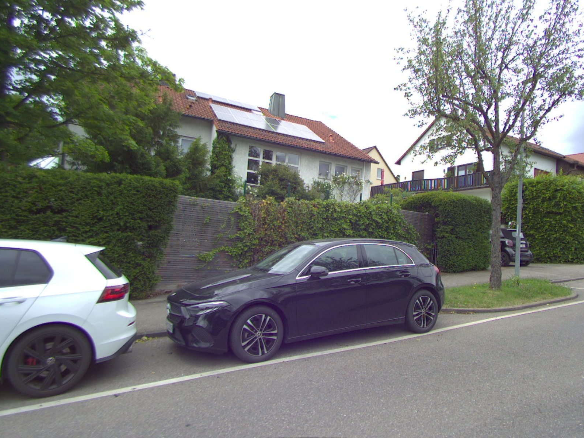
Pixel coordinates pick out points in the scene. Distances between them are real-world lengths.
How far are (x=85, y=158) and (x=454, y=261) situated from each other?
13683 millimetres

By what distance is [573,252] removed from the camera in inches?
647

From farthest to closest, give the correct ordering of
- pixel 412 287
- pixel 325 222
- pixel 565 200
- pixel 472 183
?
pixel 472 183 > pixel 565 200 > pixel 325 222 > pixel 412 287

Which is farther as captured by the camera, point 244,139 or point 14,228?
point 244,139

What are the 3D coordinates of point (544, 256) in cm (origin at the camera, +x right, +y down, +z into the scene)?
(1252, 181, 1722)

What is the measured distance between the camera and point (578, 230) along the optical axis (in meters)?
16.4

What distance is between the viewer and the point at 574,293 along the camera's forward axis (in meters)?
8.26

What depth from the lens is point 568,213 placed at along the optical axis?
16.8m

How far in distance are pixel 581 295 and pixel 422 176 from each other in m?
21.4

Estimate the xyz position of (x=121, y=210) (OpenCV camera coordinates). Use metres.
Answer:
(-3.42, -0.17, 7.43)

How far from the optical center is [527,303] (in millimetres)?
7209

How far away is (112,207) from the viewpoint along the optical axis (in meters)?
7.33

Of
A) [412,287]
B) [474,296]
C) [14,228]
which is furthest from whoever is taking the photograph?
[474,296]

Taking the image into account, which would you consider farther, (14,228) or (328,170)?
(328,170)

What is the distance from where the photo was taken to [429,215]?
12.8 metres

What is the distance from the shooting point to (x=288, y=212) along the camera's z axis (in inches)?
394

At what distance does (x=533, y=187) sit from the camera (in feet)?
58.2

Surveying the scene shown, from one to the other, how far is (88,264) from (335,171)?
58.6 ft

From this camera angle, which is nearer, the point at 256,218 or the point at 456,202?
the point at 256,218

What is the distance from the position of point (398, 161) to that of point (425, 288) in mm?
30347

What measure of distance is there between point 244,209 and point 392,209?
4975 millimetres

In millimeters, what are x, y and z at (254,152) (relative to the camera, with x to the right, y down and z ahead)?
(-2225, -3819, 21613)

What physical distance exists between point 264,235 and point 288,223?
30.9 inches
